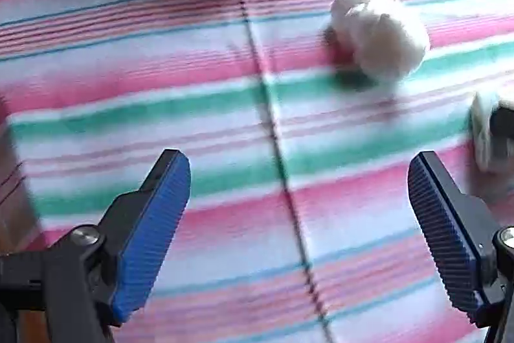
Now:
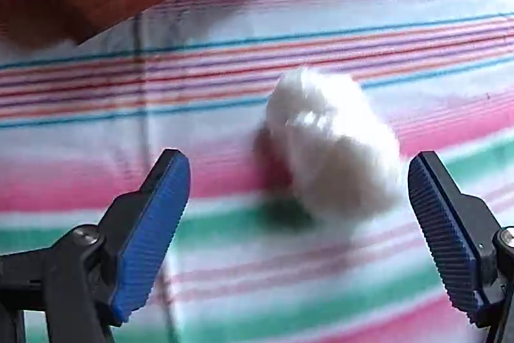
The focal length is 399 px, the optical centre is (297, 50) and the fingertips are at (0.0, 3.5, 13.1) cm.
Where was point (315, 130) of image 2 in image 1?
[366, 12]
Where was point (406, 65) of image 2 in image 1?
out of view
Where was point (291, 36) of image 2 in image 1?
out of view
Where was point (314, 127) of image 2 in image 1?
[365, 10]
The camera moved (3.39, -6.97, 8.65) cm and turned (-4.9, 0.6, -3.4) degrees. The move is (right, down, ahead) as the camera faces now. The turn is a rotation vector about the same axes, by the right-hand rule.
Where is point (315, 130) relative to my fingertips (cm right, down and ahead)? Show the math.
Same point in image 1: (366, 12)
Lens distortion: small
Without the rotation = (366, 12) rotated by (4.9, -0.6, 3.4) degrees = (366, -19)
Shift in y = -19 − 130 = -149 px
Pixels from centre = -19 − 50 = -69 px
Depth = (focal length × move down − pixels from centre × move ahead) ÷ shift = (399 × (-6.97) − (-69) × 8.65) ÷ (-149) = (-2781.03 − (-596.85)) ÷ (-149) = -2184.18 ÷ (-149) = 14.7 cm
Right of the camera = (x − centre x) × depth ÷ focal length = (315 − 297) × 14.7 ÷ 399 = 0.7 cm
Down from the camera = (y − centre y) × depth ÷ focal length = (130 − 50) × 14.7 ÷ 399 = 2.9 cm
From the fingertips = (right, down, depth) − fingertips = (0.7, 2.9, 14.7) − (0.0, 3.5, 13.1) = (0.7, -0.6, 1.6) cm
Is that point where the fingertips would close? no
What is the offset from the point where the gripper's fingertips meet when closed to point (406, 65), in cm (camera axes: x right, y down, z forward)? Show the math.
Same point in image 1: out of view, so can't triangulate
Depth ≈ 20.3 cm
Right of the camera ≈ 5.7 cm
Down from the camera ≈ 0.8 cm
From the fingertips = (right, down, depth) − fingertips = (5.7, 0.8, 20.3) − (0.0, 3.5, 13.1) = (5.7, -2.7, 7.2) cm
Is that point where the fingertips would close? no
